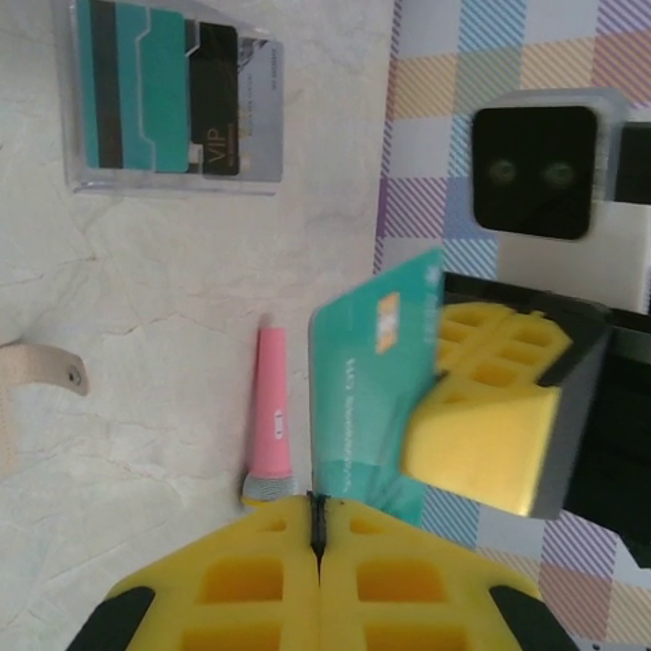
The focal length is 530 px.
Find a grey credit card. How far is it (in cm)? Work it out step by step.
Pixel: (259, 61)
Endpoints: (259, 181), (261, 40)
Size in pixels = sqrt((261 - 259)**2 + (181 - 40)**2) = 141 px
True size ~ 8.9 cm
Depth = focal length * true size / size in pixels = 530 * 8.9 / 141 = 33.5 cm
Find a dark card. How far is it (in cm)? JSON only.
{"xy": [213, 101], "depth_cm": 31.5}
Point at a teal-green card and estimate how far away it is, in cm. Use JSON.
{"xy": [373, 338], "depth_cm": 10.4}
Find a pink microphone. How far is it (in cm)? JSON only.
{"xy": [267, 482], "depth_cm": 46.5}
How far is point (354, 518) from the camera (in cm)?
8.0
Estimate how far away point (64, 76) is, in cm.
27.9
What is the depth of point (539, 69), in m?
0.709
